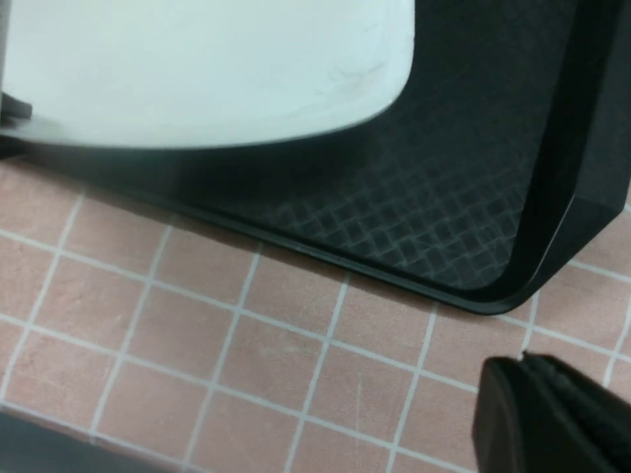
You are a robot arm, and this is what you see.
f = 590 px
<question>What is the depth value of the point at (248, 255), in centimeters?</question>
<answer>about 31.8 cm</answer>
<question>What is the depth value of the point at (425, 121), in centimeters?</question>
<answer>about 33.6 cm</answer>
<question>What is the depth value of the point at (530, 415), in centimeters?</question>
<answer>about 9.2 cm</answer>
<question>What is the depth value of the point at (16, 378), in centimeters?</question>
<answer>about 29.7 cm</answer>
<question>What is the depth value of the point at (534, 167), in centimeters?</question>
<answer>about 33.7 cm</answer>
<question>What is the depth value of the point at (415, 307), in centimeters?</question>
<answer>about 32.0 cm</answer>
